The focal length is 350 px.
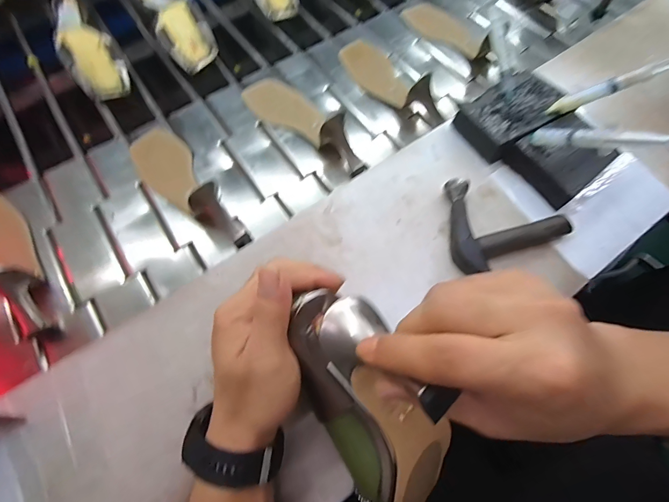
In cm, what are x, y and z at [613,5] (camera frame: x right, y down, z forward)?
(52.3, -46.2, 65.3)

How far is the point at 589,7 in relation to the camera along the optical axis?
0.639 meters

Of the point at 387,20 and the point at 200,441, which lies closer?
the point at 200,441

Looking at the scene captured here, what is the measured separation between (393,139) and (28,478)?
549 millimetres

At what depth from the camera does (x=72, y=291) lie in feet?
1.396

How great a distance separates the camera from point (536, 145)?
0.402 m

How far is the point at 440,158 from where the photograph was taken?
1.409 feet

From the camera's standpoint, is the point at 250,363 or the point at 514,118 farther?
the point at 514,118

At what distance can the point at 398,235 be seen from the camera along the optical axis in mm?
388

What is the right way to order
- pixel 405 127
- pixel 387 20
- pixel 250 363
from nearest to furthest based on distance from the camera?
pixel 250 363
pixel 405 127
pixel 387 20

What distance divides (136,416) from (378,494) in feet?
0.721

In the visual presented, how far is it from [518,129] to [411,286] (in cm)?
22.8

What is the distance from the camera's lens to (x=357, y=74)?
0.572 metres

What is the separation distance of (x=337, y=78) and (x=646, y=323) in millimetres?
728

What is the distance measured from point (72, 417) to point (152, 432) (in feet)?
0.250

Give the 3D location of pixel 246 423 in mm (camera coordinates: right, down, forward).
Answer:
(-57, 112, 226)

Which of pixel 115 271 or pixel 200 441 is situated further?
pixel 115 271

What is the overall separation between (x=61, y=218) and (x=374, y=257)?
0.420 m

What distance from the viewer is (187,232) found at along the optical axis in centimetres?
45.7

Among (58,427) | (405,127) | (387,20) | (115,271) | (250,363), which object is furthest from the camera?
(387,20)

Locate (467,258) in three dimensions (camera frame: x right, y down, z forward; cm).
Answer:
(13.6, 0.7, 35.6)

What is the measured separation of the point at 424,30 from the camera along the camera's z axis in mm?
612

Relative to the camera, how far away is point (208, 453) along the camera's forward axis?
234 millimetres
